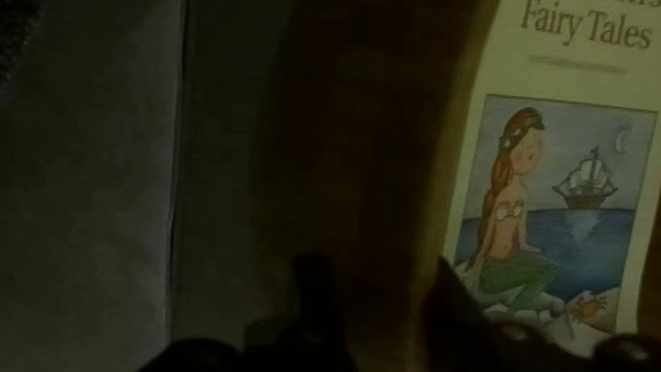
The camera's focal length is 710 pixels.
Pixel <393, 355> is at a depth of 12cm.
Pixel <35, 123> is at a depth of 30cm.
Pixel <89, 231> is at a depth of 35cm.
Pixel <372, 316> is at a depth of 13cm.
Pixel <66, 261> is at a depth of 35cm.
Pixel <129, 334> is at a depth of 40cm.
